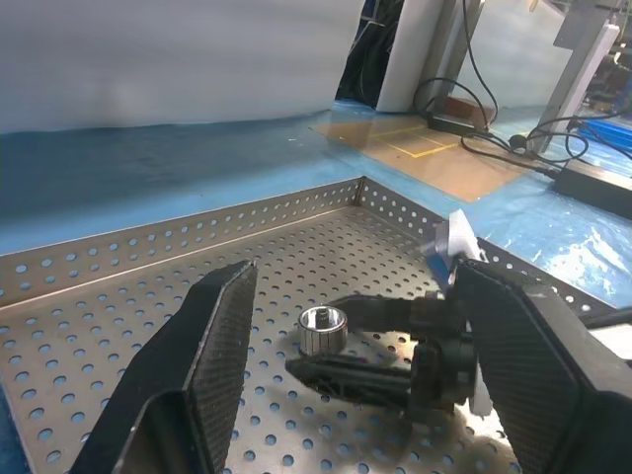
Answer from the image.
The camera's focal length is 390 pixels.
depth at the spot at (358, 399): 21.1 cm
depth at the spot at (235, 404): 8.2 cm
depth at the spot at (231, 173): 50.7 cm
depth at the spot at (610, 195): 64.5 cm
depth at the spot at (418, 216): 43.9 cm
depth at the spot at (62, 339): 24.5 cm
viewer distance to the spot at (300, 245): 39.0 cm
